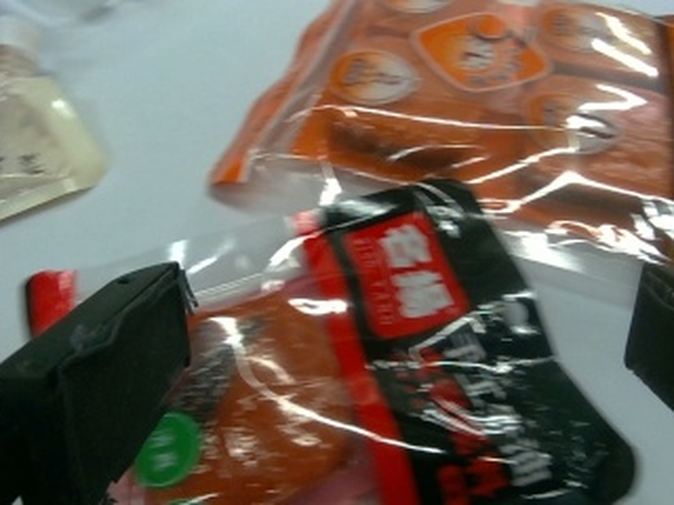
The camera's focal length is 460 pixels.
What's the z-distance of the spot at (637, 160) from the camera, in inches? 6.6 in.
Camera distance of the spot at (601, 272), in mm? 162 mm.
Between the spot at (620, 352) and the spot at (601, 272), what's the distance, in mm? 30 mm.
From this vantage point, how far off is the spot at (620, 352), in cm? 14.6 cm.
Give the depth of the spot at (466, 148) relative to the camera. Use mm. 175 mm.
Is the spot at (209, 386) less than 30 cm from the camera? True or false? True.
